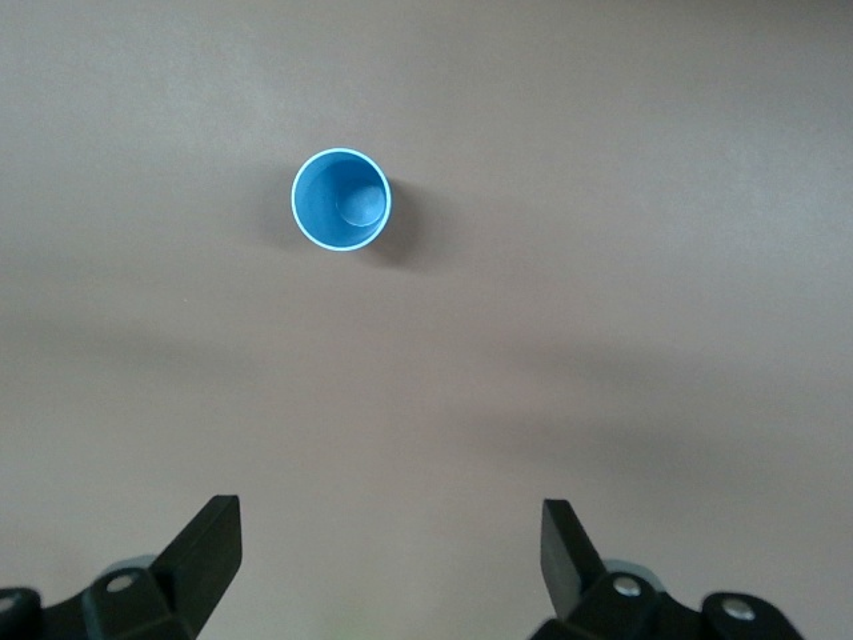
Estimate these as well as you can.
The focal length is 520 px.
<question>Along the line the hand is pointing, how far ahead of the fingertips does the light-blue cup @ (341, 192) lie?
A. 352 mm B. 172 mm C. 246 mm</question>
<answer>A. 352 mm</answer>
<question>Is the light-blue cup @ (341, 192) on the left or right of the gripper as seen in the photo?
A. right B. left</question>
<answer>B. left</answer>
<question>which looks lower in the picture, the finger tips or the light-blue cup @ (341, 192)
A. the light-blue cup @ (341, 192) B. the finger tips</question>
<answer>B. the finger tips</answer>
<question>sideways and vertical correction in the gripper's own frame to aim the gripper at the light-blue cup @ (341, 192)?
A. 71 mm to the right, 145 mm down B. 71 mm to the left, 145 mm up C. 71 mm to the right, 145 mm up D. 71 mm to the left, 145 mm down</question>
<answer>B. 71 mm to the left, 145 mm up</answer>
